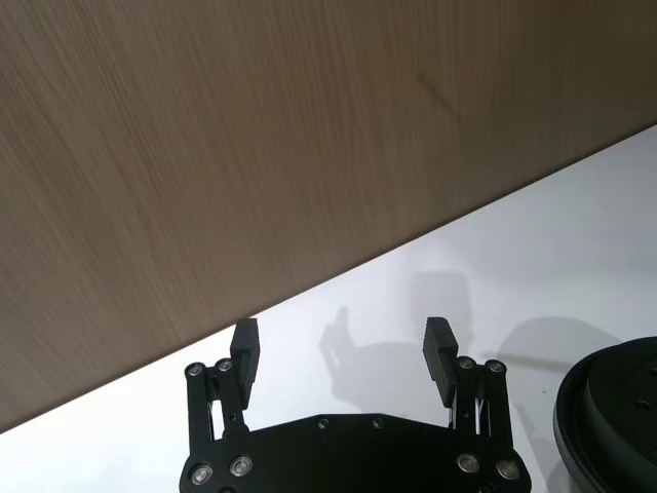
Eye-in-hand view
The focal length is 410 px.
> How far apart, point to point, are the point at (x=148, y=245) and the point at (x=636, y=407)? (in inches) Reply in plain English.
The segment joining the point at (x=148, y=245) and the point at (x=636, y=407) has a length of 13.3in.
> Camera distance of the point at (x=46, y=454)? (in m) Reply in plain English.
In this image, the depth of the point at (x=46, y=454) is roughly 0.318m.
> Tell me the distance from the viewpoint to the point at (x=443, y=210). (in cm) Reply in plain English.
The point at (x=443, y=210) is at a depth of 47.7cm.
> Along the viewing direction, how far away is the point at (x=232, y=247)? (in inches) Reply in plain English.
The point at (x=232, y=247) lies at roughly 14.9in from the camera.
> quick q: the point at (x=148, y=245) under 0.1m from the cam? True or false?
false
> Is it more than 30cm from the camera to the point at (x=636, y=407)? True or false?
false
